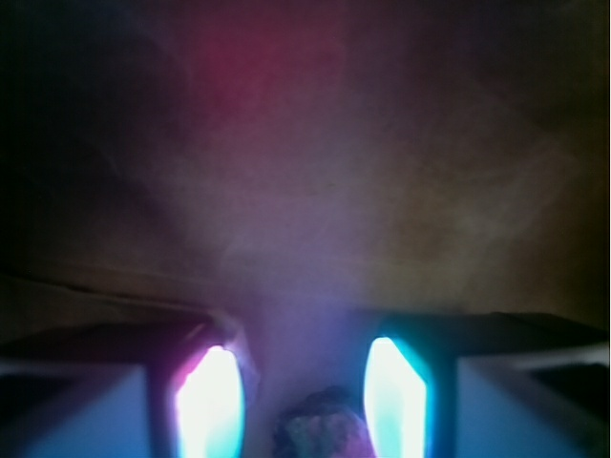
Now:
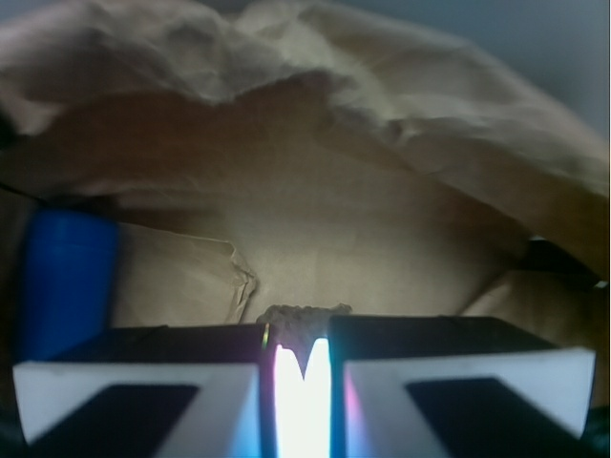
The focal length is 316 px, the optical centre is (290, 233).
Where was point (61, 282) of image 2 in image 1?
out of view
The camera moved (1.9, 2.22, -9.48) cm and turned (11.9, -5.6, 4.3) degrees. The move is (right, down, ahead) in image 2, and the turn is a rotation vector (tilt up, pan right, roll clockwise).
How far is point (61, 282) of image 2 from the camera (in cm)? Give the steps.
Match in image 1: out of view, so can't triangulate
Estimated depth ≈ 11.8 cm
